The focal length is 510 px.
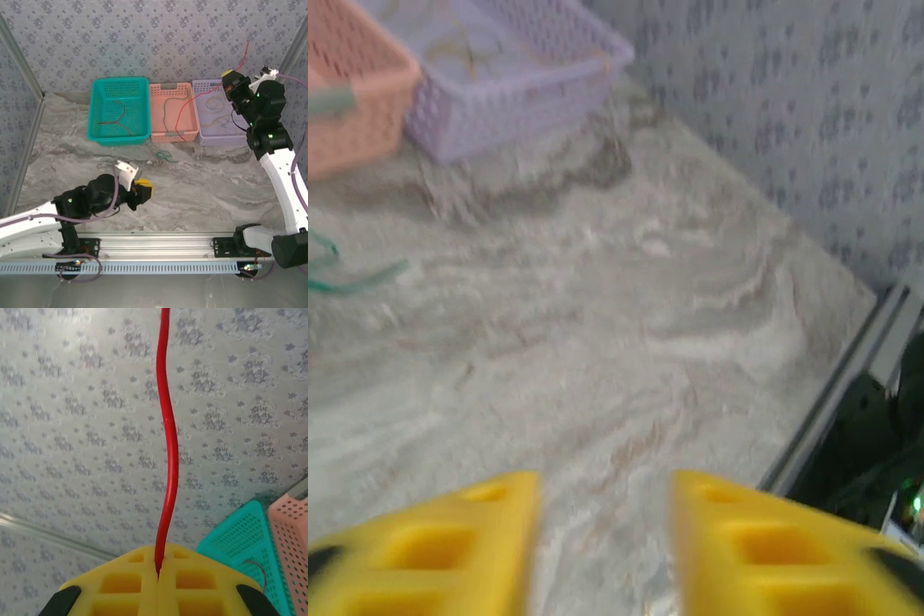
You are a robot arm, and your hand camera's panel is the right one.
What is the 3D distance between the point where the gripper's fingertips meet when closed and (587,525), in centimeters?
23.8

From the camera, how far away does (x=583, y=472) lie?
1.077 feet

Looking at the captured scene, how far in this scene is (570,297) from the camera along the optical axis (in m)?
0.413

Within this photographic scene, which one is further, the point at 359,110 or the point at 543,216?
the point at 543,216

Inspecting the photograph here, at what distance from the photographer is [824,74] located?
61.2cm

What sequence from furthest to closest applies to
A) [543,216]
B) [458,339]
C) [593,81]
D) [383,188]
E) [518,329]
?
[593,81] → [543,216] → [383,188] → [518,329] → [458,339]

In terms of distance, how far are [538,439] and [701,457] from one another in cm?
12.5

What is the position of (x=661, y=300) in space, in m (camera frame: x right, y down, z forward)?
(0.040, -0.006, 0.455)

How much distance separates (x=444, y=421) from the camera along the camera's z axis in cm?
31.0

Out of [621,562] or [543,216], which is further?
[543,216]

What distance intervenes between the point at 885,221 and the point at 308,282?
2.083 feet

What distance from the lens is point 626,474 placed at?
341mm

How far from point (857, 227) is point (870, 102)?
15.4 cm

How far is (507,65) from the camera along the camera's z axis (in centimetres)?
57.6

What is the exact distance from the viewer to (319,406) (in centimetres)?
28.4

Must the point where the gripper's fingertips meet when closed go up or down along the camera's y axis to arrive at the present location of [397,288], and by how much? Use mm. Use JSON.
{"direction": "up", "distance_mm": 49}

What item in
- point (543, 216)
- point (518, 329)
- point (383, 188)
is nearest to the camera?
point (518, 329)

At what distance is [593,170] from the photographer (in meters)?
0.529

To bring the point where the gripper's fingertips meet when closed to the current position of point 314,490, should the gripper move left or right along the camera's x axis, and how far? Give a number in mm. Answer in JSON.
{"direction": "left", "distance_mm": 158}

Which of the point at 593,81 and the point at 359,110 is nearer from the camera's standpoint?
the point at 359,110

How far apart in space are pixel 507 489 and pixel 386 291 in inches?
11.99

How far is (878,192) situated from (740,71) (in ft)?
0.776

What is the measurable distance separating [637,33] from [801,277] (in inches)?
17.21

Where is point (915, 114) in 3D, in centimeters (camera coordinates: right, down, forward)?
(33.7, -21.7, 57.5)

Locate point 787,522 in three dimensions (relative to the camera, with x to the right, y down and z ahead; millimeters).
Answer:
(24, 30, 71)

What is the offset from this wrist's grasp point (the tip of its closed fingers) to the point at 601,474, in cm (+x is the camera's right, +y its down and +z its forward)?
(-0.8, 7.5, 24.1)

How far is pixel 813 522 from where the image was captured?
71 millimetres
